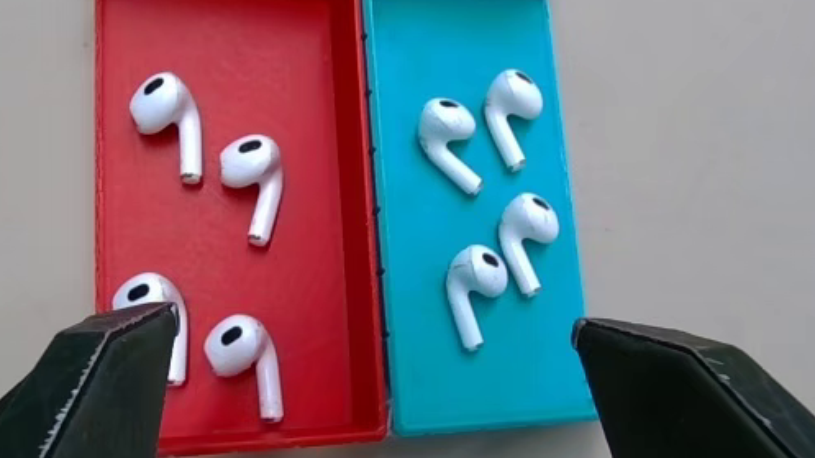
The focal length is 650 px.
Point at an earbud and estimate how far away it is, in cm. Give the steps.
Location: (238, 343)
Edge pixels: (216, 326), (281, 391)
Size in the image = √((281 − 216)² + (391 − 326)²) = 92 px
Actual size ≈ 2.5 cm
Depth = focal length × actual size ÷ size in the image = 650 × 2.5 ÷ 92 = 17.7 cm
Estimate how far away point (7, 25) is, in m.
0.188
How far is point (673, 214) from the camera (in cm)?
21.5
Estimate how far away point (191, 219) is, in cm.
18.5
